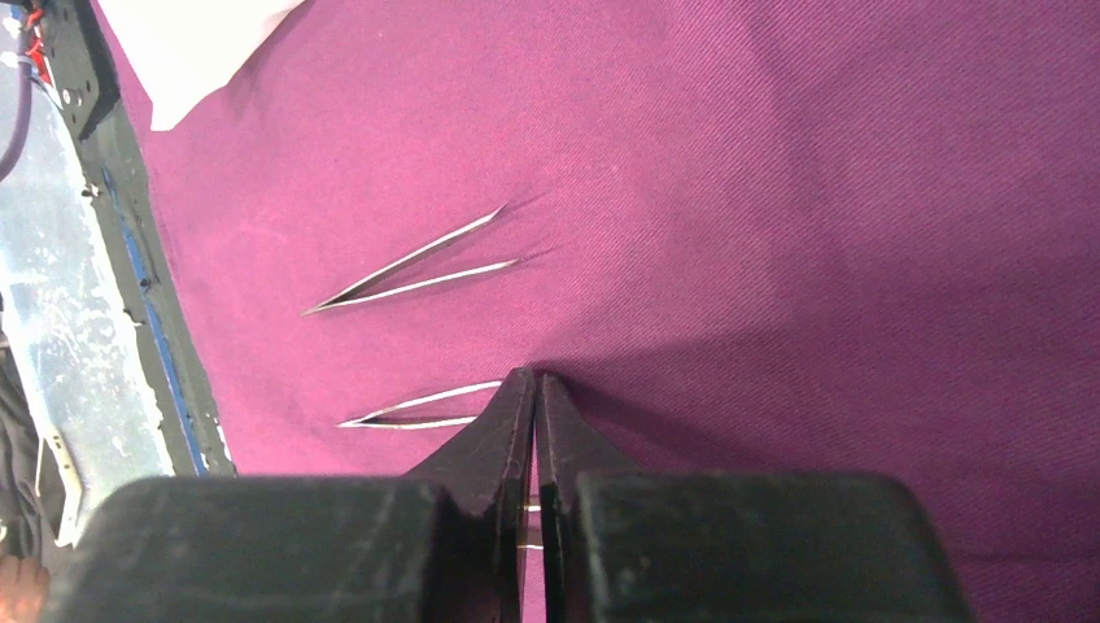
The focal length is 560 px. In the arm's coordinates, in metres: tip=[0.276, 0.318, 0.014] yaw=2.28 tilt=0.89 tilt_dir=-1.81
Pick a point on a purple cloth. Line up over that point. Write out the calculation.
Purple cloth: pixel (803, 291)
Where the gripper would land: (536, 384)
Gap right in the image ≈ 0.065 m
Gap up in the image ≈ 0.031 m
Image right, in the arm's axes = (cos(yaw), sin(yaw)) = (cos(2.28), sin(2.28)) = (-0.651, 0.759)
Image up, in the arm's axes = (-sin(yaw), cos(yaw)) = (-0.759, -0.651)
Move = gap right × image right + gap up × image up = 0.065 × (-0.651, 0.759) + 0.031 × (-0.759, -0.651) = (-0.066, 0.029) m
Goal = tip + move = (0.276, 0.318) + (-0.066, 0.029) = (0.210, 0.347) m
Length of the move = √((-0.066)² + 0.029²) = 0.072 m
Lined up before moving (within 0.02 m)? 0.072 ≥ 0.02, so no
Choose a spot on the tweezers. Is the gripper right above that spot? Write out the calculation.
Tweezers: pixel (353, 295)
Where the gripper would land: (536, 384)
Gap right in the image ≈ -0.081 m
Gap up in the image ≈ 0.017 m
Image right, in the arm's axes = (cos(yaw), sin(yaw)) = (cos(2.28), sin(2.28)) = (-0.651, 0.759)
Image up, in the arm's axes = (-sin(yaw), cos(yaw)) = (-0.759, -0.651)
Move = gap right × image right + gap up × image up = -0.081 × (-0.651, 0.759) + 0.017 × (-0.759, -0.651) = (0.040, -0.073) m
Goal = tip + move = (0.276, 0.318) + (0.040, -0.073) = (0.316, 0.245) m
Length of the move = √(0.040² + (-0.073)²) = 0.083 m
Lined up (within 0.02 m)? 0.083 ≥ 0.02, so no
